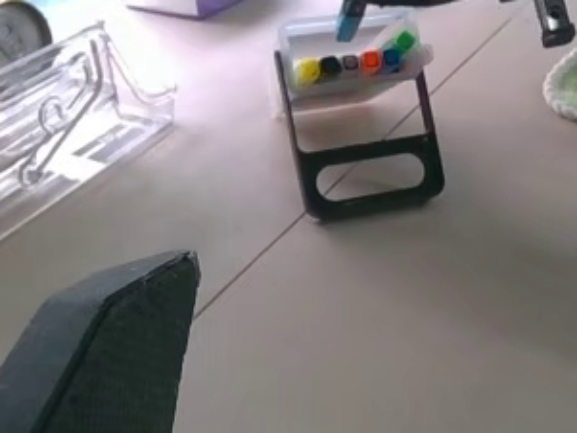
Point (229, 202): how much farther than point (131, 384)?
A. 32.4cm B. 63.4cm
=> A
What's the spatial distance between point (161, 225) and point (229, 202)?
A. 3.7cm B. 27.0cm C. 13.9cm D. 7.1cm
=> A
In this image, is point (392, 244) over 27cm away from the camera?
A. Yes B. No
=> A
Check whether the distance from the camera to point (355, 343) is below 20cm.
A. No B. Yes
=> A
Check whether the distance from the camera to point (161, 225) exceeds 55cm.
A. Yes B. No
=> B
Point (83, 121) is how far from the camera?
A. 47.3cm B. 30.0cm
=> A
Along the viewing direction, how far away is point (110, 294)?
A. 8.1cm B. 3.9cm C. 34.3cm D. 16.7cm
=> A
